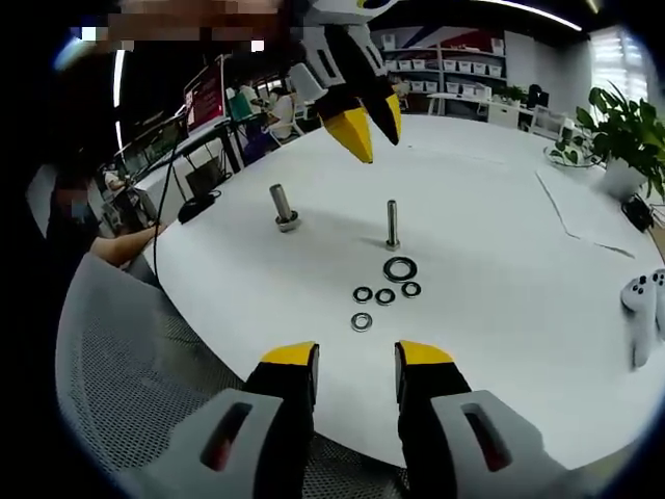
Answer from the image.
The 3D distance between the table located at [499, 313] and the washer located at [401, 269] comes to 4.5 inches.
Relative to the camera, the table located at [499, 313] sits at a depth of 6.5 inches.
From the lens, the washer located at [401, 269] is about 9.0 inches away.
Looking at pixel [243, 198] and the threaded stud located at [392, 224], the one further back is pixel [243, 198].
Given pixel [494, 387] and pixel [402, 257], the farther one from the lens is pixel [402, 257].
